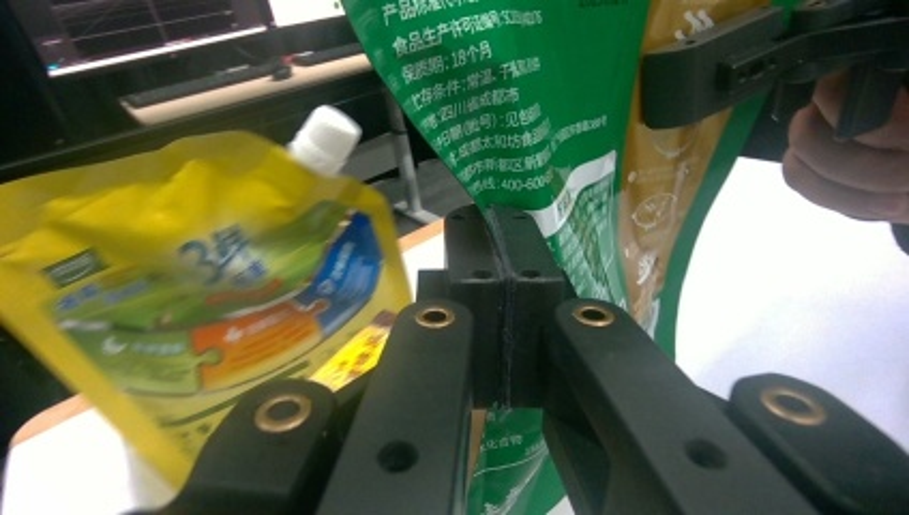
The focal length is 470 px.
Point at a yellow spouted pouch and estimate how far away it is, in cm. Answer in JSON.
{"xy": [202, 290], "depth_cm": 19.9}
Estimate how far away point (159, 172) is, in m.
0.175
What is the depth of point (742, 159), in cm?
60.3
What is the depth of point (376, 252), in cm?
23.1
